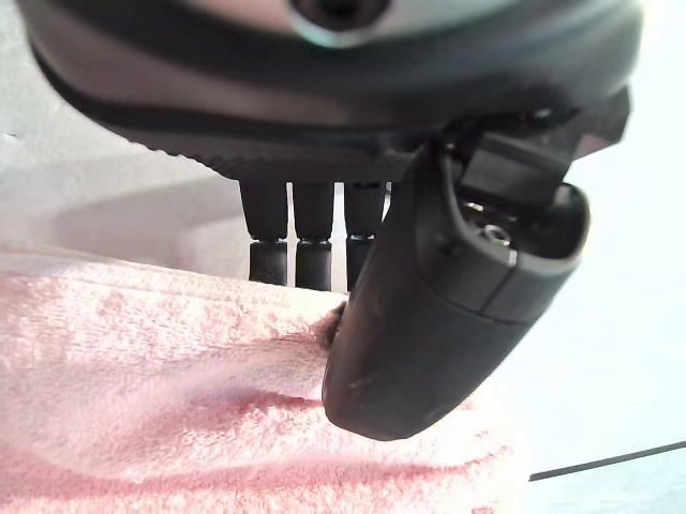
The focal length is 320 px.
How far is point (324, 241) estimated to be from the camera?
150mm

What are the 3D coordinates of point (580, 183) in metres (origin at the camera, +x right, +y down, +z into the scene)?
(0.178, -0.064, 0.247)

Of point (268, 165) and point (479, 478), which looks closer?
point (268, 165)

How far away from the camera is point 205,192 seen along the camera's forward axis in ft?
0.681

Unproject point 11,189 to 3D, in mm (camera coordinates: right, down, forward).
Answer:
(-192, -45, 185)

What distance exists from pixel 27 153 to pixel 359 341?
0.765ft

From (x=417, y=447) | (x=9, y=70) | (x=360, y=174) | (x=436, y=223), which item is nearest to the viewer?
(x=436, y=223)

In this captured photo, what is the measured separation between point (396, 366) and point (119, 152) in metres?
0.214

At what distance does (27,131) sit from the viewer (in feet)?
0.603

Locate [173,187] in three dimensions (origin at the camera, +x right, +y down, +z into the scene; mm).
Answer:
(-108, -50, 204)

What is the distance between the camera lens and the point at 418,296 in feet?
0.181

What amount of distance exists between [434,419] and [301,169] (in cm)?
6.8

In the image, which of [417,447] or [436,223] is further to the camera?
[417,447]

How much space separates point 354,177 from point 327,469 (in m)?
0.101

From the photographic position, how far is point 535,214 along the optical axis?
2.13 inches

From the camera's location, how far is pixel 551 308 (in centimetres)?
25.7

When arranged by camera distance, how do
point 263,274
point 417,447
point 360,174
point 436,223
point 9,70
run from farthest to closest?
1. point 9,70
2. point 263,274
3. point 417,447
4. point 360,174
5. point 436,223

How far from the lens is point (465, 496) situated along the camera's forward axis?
0.401 feet

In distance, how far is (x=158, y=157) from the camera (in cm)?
20.0

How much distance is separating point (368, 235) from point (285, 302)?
5.7cm

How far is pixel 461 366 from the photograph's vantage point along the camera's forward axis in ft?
0.199

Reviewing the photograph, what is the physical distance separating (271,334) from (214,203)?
5.79 inches
